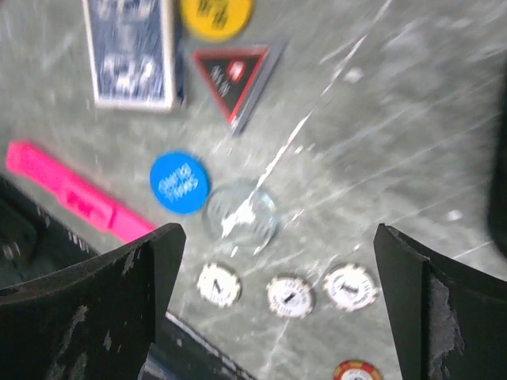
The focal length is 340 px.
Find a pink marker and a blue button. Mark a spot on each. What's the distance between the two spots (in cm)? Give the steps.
Pink marker: pixel (76, 195), depth ≈ 28.5 cm
Blue button: pixel (178, 181), depth ≈ 26.4 cm
Gap across the image ≈ 9.3 cm
Depth gap = 28.5 - 26.4 = 2.1 cm
Distance = sqrt(gap across the image^2 + depth gap^2) = sqrt(9.3^2 + 2.1^2) = 9.5 cm
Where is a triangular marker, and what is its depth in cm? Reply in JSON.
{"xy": [234, 75], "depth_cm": 22.7}
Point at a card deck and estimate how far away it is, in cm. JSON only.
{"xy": [130, 51], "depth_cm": 23.0}
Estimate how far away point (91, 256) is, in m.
0.32
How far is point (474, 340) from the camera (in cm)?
6.9
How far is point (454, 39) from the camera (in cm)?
19.7
